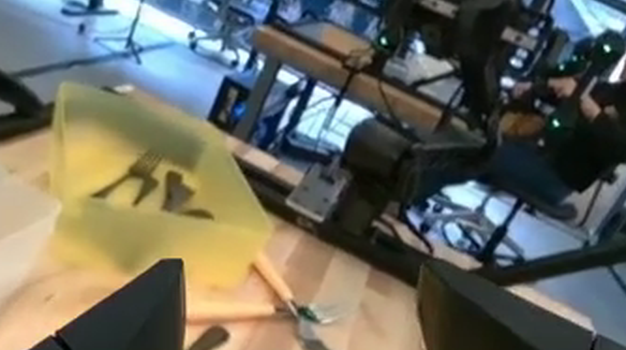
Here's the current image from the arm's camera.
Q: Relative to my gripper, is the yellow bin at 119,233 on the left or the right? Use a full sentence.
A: With respect to the fingers, the yellow bin at 119,233 is located on the left.
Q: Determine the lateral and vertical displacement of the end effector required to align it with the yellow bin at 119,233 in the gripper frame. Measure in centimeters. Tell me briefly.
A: Move the gripper 11 cm left and 15 cm down.
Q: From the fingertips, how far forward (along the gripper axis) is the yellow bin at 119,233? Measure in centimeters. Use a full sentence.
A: The forward offset of the yellow bin at 119,233 from the gripper's fingertips along the gripper's axis is 35 cm.
